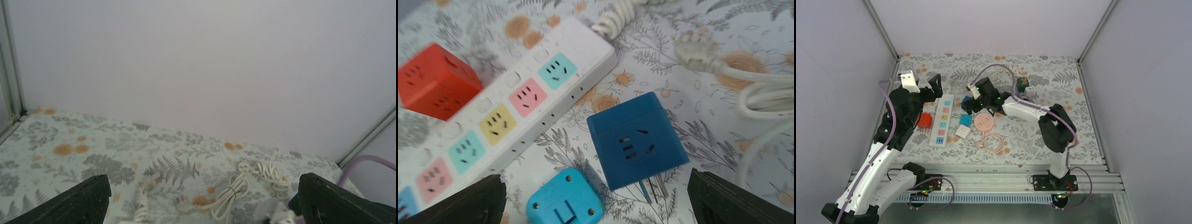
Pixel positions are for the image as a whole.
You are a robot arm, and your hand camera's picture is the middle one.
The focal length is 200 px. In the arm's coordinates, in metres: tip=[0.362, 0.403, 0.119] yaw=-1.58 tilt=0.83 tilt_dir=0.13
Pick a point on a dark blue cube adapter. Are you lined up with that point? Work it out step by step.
Dark blue cube adapter: pixel (636, 140)
Going straight down, the gripper lands at: (611, 188)
Error right in the picture: about 0.019 m
Error up in the picture: about 0.032 m
Picture right, in the arm's axes = (cos(yaw), sin(yaw)) = (cos(-1.58), sin(-1.58)) = (-0.009, -1.000)
Picture up, in the arm's axes = (-sin(yaw), cos(yaw)) = (1.000, -0.009)
Move = error right * picture right + error up * picture up = 0.019 * (-0.009, -1.000) + 0.032 * (1.000, -0.009) = (0.032, -0.019) m
Target = tip + move = (0.362, 0.403) + (0.032, -0.019) = (0.394, 0.384) m
Distance to move = sqrt(0.032^2 + (-0.019)^2) = 0.037 m
Lined up (within 0.02 m)? 0.037 >= 0.02, so no
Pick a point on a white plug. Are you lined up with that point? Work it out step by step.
White plug: pixel (696, 51)
Going straight down, the gripper lands at: (611, 188)
Error right in the picture: about 0.083 m
Error up in the picture: about 0.123 m
Picture right, in the arm's axes = (cos(yaw), sin(yaw)) = (cos(-1.58), sin(-1.58)) = (-0.009, -1.000)
Picture up, in the arm's axes = (-sin(yaw), cos(yaw)) = (1.000, -0.009)
Move = error right * picture right + error up * picture up = 0.083 * (-0.009, -1.000) + 0.123 * (1.000, -0.009) = (0.122, -0.084) m
Target = tip + move = (0.362, 0.403) + (0.122, -0.084) = (0.484, 0.319) m
Distance to move = sqrt(0.122^2 + (-0.084)^2) = 0.148 m
Lined up (within 0.02 m)? 0.148 >= 0.02, so no
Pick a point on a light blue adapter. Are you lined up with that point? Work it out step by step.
Light blue adapter: pixel (564, 200)
Going straight down, the gripper lands at: (611, 188)
Error right in the picture: about -0.049 m
Error up in the picture: about -0.010 m
Picture right, in the arm's axes = (cos(yaw), sin(yaw)) = (cos(-1.58), sin(-1.58)) = (-0.009, -1.000)
Picture up, in the arm's axes = (-sin(yaw), cos(yaw)) = (1.000, -0.009)
Move = error right * picture right + error up * picture up = -0.049 * (-0.009, -1.000) + (-0.010) * (1.000, -0.009) = (-0.010, 0.049) m
Target = tip + move = (0.362, 0.403) + (-0.010, 0.049) = (0.352, 0.452) m
Distance to move = sqrt((-0.010)^2 + 0.049^2) = 0.050 m
Lined up (within 0.02 m)? 0.050 >= 0.02, so no
